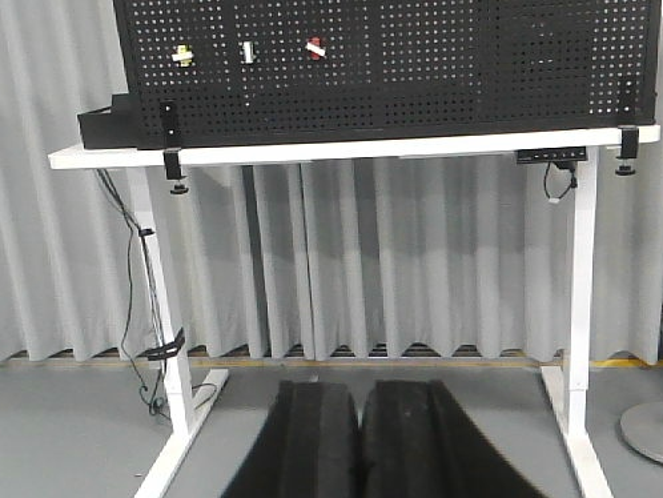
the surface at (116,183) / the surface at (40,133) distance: 0.26 metres.
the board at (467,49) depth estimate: 1.20 metres.
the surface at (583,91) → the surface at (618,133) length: 0.10 metres.
